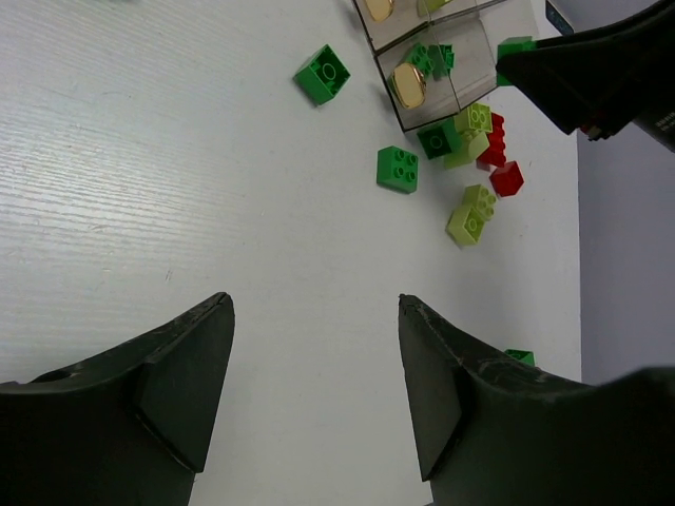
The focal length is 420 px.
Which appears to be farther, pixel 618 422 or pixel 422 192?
pixel 422 192

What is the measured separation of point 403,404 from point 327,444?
0.093 meters

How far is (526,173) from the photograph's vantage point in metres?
0.574

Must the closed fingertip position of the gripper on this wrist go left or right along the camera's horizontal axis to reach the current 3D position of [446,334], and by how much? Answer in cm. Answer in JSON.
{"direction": "right", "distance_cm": 3.4}

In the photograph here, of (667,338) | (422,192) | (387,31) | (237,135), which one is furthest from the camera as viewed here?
(667,338)

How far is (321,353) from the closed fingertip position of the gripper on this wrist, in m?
0.198

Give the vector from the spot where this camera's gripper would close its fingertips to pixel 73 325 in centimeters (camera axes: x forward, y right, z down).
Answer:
(8.3, -14.0, 2.2)

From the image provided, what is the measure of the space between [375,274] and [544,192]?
1.213 feet

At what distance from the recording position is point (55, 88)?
233 millimetres

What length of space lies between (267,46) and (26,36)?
0.158 m

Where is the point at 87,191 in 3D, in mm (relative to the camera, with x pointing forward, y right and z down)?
(240, -142, -38)

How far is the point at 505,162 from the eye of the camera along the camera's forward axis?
20.29 inches

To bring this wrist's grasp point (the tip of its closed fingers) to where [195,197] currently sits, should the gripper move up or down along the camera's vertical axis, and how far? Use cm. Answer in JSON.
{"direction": "up", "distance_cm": 5.7}

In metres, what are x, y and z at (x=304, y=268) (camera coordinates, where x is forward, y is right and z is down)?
(0.332, -0.020, 0.009)

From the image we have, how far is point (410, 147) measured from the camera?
16.62 inches

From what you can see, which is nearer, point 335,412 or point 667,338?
point 335,412

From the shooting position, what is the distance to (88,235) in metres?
0.239

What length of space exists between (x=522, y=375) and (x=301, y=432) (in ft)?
0.912

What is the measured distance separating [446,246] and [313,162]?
18.7 cm

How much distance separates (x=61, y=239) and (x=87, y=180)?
0.037m

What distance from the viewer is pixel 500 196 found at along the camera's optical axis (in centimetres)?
52.5

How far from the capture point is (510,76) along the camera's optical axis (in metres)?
0.322

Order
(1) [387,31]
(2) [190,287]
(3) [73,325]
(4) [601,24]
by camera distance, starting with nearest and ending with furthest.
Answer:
(3) [73,325] → (2) [190,287] → (1) [387,31] → (4) [601,24]

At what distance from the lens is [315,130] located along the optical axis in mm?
347

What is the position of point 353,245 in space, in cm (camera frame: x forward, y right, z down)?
(36.6, 2.1, -1.0)

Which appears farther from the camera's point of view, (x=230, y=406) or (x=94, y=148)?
(x=230, y=406)

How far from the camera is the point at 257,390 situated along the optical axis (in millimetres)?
301
